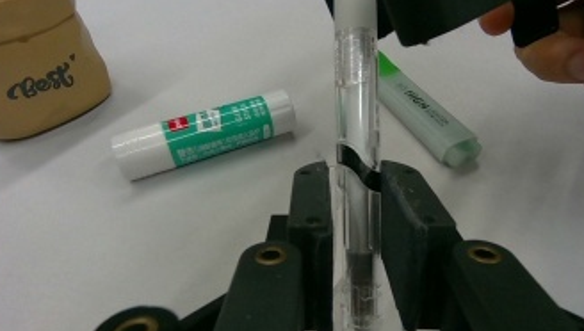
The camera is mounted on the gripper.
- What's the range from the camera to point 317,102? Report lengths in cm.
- about 25.9 cm
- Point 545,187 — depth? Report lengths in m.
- about 0.202 m
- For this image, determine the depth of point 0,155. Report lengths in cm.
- about 23.5 cm
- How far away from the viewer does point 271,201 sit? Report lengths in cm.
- about 20.3 cm
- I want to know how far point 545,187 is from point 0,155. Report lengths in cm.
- about 30.9 cm
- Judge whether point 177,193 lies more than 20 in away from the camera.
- no
